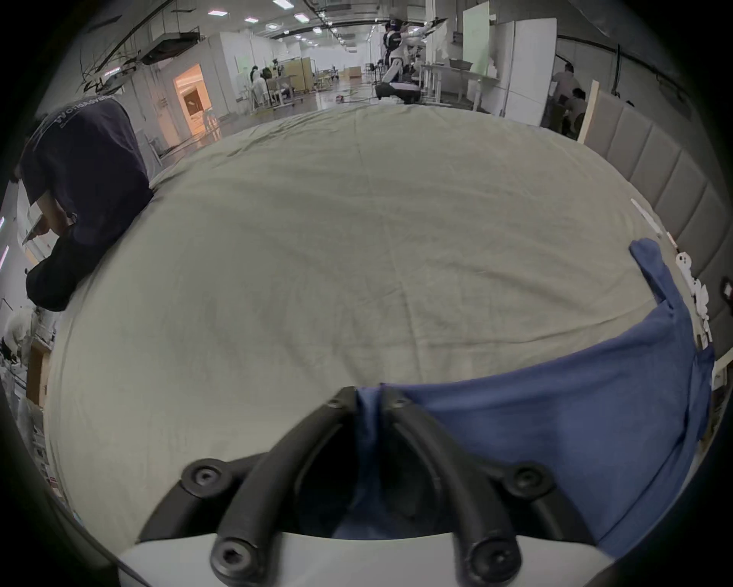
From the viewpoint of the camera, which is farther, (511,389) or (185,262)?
(185,262)

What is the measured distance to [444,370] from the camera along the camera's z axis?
0.369 ft

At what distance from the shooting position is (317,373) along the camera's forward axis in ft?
0.379

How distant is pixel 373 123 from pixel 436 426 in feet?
1.703

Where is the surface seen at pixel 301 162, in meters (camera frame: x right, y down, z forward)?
(-0.096, -0.193, 0.273)

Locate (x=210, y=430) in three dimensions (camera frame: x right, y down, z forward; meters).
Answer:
(-0.097, 0.085, 0.094)

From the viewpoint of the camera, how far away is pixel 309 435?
0.211ft

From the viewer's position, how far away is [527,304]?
0.427ft

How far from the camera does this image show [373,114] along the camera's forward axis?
432 millimetres

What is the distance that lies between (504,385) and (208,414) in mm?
180

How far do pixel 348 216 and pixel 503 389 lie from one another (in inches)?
7.07

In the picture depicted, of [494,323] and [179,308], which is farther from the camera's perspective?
[179,308]

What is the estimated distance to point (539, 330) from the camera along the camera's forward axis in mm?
119

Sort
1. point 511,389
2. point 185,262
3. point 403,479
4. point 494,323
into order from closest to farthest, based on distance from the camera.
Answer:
1. point 403,479
2. point 511,389
3. point 494,323
4. point 185,262

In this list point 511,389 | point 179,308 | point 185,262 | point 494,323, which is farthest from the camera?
point 185,262

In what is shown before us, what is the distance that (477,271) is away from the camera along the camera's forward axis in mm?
147

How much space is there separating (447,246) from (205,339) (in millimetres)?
198

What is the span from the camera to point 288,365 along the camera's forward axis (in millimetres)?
119

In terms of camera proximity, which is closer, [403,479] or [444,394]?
[403,479]

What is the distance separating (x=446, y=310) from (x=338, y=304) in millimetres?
69

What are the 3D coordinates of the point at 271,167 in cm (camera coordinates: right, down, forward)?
(-14.7, -19.5, 27.8)

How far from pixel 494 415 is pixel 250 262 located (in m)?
0.206

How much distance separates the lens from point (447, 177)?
22.4cm
